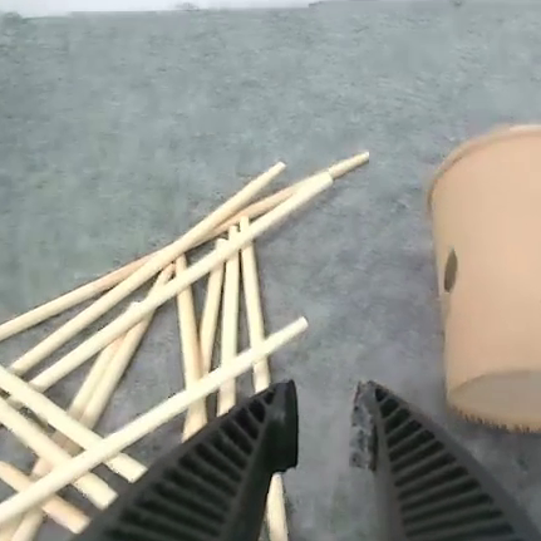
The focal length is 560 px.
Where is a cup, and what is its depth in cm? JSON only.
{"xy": [536, 274], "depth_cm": 16.7}
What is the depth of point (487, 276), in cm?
17.3
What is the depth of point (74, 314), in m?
0.233
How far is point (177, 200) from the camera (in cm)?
26.8
